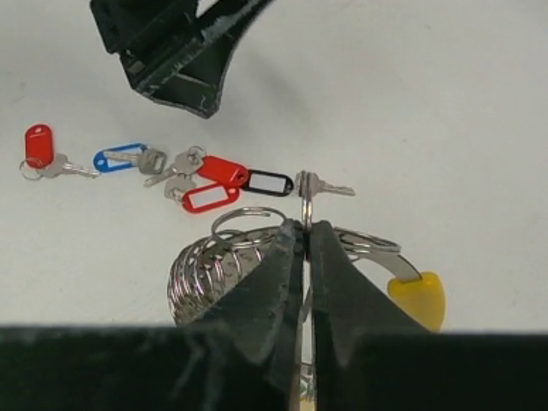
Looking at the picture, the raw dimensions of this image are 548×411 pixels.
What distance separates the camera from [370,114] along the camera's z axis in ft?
1.711

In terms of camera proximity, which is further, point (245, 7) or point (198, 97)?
point (198, 97)

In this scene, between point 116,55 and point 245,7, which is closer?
point 245,7

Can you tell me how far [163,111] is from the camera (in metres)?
0.515

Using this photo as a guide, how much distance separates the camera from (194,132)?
503 mm

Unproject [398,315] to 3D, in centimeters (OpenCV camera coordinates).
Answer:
(1.9, 1.7, 8.5)

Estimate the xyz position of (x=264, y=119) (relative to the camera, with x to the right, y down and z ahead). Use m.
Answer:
(-0.009, -0.080, 0.513)

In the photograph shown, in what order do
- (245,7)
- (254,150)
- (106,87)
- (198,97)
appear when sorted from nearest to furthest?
(245,7)
(198,97)
(254,150)
(106,87)

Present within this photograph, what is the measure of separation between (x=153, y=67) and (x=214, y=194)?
16.3cm

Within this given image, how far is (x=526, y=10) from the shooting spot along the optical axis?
2.008 ft

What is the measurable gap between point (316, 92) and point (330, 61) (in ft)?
0.155

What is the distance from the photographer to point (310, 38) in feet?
1.881

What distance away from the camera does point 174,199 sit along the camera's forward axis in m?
0.464

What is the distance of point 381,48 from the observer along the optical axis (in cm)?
56.9

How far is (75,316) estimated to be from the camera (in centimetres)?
41.3

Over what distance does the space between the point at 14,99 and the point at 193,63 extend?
257 millimetres
